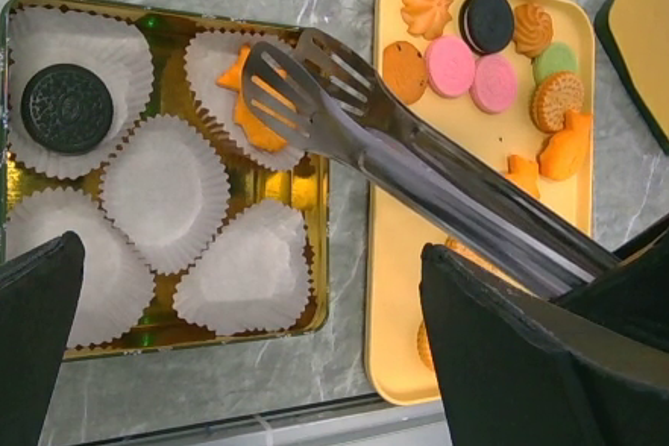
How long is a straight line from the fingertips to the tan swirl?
About 40.3 centimetres
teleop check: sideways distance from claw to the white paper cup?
8.0 centimetres left
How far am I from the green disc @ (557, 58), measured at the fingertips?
About 42.1 centimetres
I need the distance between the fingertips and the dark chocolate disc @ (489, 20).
About 36.3 centimetres
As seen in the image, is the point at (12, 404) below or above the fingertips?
Below
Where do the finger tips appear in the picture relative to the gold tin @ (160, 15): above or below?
Below
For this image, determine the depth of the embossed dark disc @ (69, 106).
About 30.0 centimetres
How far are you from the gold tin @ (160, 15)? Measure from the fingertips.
About 19.8 centimetres
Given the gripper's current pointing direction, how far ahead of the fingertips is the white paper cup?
About 17.0 centimetres
